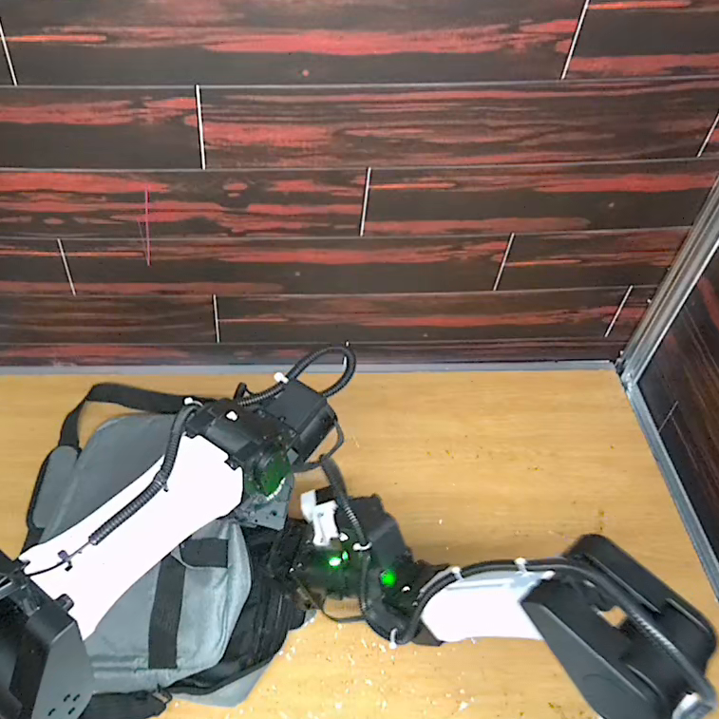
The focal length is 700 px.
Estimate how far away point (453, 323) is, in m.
1.148
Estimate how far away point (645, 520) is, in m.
1.037
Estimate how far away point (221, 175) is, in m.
0.954
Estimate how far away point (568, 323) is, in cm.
118.6
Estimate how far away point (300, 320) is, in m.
1.164
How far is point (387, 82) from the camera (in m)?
0.859
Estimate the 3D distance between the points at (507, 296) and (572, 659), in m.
0.752
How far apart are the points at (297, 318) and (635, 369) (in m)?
0.617
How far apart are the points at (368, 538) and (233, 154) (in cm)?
54.7
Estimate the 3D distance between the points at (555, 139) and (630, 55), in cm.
12.5
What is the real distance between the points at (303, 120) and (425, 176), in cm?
18.9
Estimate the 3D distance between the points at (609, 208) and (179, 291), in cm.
65.0
